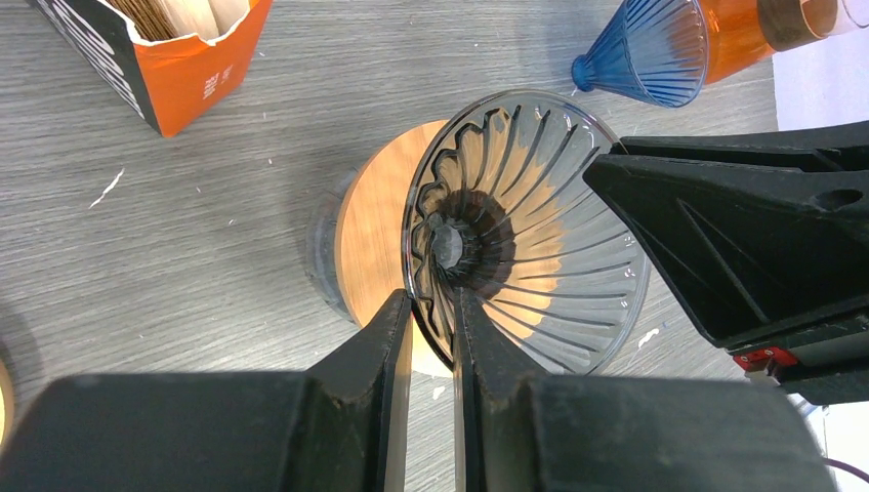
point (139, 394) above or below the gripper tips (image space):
Below
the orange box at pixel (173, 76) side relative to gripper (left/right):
Left
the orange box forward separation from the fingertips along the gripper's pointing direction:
0.060 meters
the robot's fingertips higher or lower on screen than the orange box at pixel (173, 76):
Lower
